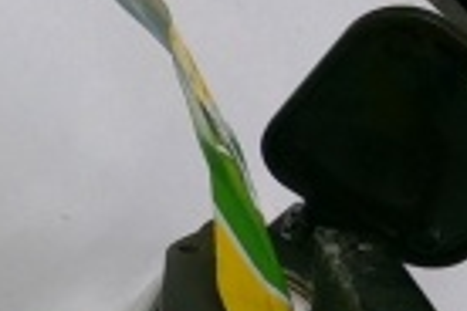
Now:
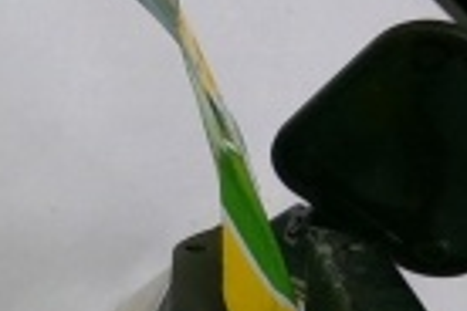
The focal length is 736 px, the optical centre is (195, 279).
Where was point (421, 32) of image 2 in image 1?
[390, 17]
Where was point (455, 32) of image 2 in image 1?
[422, 16]
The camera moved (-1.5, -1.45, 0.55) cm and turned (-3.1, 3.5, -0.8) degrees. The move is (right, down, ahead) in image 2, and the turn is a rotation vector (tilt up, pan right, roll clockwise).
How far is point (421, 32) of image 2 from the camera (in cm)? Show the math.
In image 1: (390, 17)
Lens distortion: small
With the camera's turn undone = (390, 17) rotated by (3.1, -3.5, 0.8) degrees = (350, -22)
Disparity in x = 350 - 421 = -71 px
Pixels from centre = 350 - 195 = 155 px
Depth = (focal length * move right - pixels from centre * move ahead) / disparity = (736 * (-1.5) - 155 * 0.55) / (-71) = (-1104 - 85.25) / (-71) = -1189.25 / (-71) = 16.8 cm
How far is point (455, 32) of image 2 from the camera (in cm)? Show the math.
In image 1: (422, 16)
Lens distortion: small
With the camera's turn undone = (422, 16) rotated by (3.1, -3.5, 0.8) degrees = (382, -22)
Disparity in x = 382 - 455 = -73 px
Pixels from centre = 382 - 195 = 187 px
Depth = (focal length * move right - pixels from centre * move ahead) / disparity = (736 * (-1.5) - 187 * 0.55) / (-73) = (-1104 - 102.85) / (-73) = -1206.85 / (-73) = 16.5 cm
